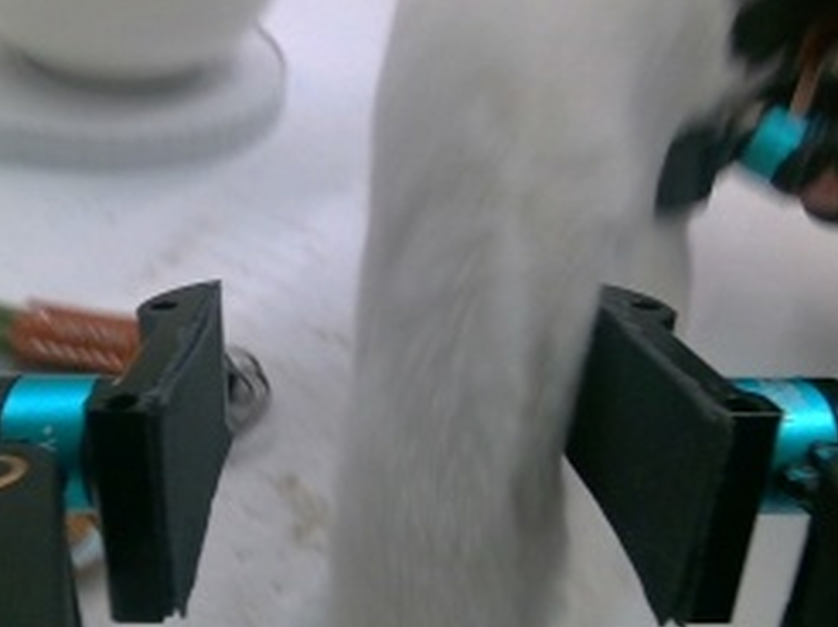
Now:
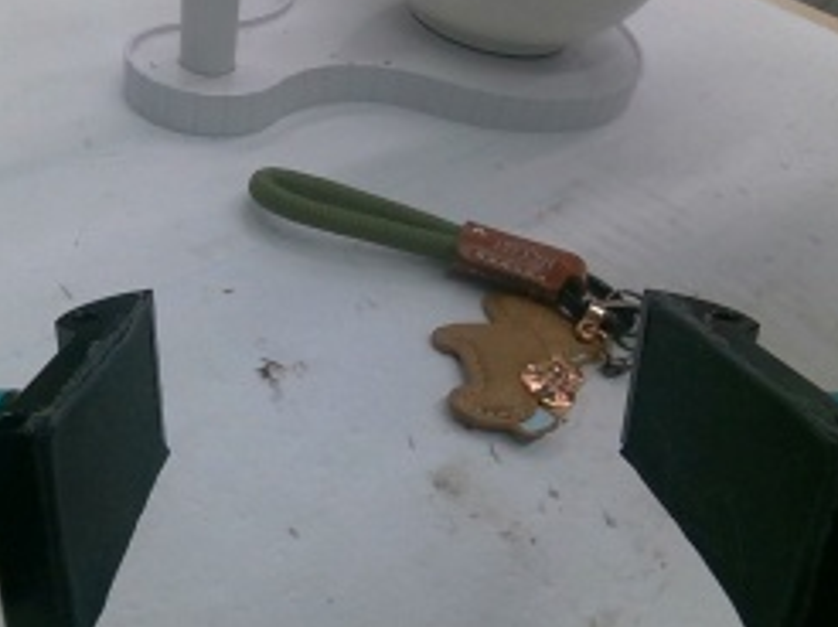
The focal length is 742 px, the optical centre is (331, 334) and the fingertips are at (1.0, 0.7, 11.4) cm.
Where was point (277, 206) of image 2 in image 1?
out of view
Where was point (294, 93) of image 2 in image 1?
out of view
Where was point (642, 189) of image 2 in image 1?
[279, 217]
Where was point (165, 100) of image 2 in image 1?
out of view
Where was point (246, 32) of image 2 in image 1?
out of view
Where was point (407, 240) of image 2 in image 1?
out of view
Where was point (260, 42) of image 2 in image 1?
out of view
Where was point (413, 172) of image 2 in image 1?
[0, 241]
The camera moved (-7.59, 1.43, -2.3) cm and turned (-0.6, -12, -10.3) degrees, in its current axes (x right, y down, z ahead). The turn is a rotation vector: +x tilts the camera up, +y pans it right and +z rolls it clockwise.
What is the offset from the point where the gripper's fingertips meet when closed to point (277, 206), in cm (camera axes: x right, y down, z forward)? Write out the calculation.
Match in image 1: out of view, so can't triangulate
Depth ≈ 22.0 cm
Right of the camera = (x - centre x) * depth / focal length = (277 - 331) * 22.0 / 742 = -1.6 cm
Down from the camera = (y - centre y) * depth / focal length = (206 - 334) * 22.0 / 742 = -3.8 cm
Offset = (right, down, depth) - fingertips = (-1.6, -3.8, 22.0) - (1.0, 0.7, 11.4) = (-2.6, -4.5, 10.6) cm
Between the fingers? no
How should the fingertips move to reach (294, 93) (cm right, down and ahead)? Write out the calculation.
Match in image 1: out of view, so can't triangulate
Depth ≈ 27.6 cm
Right of the camera = (x - centre x) * depth / focal length = (294 - 331) * 27.6 / 742 = -1.4 cm
Down from the camera = (y - centre y) * depth / focal length = (93 - 334) * 27.6 / 742 = -9.0 cm
Offset = (right, down, depth) - fingertips = (-1.4, -9.0, 27.6) - (1.0, 0.7, 11.4) = (-2.4, -9.7, 16.2) cm
Between the fingers? no
